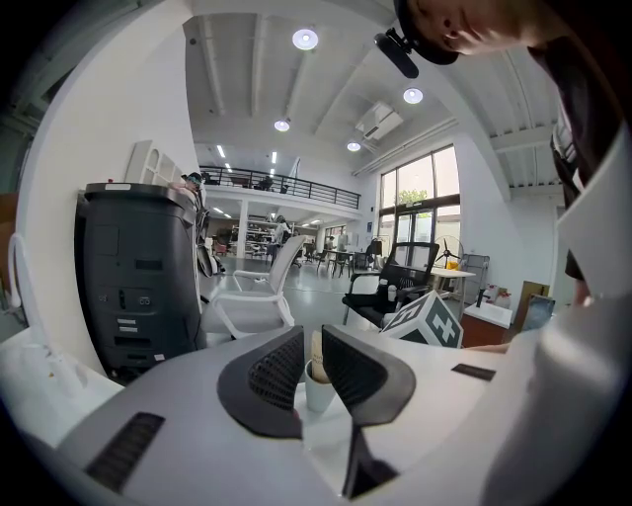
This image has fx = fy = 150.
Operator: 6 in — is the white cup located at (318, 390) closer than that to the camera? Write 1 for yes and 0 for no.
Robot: 0
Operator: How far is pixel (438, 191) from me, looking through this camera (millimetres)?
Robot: 3249 mm.
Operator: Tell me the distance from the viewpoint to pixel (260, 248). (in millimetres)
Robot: I'd estimate 5072 mm.
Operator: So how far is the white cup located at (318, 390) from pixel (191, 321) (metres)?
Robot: 0.733 m or so.
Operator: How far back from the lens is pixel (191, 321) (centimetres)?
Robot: About 59.2 cm from the camera.
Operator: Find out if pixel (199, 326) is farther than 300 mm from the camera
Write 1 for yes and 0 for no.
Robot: 1
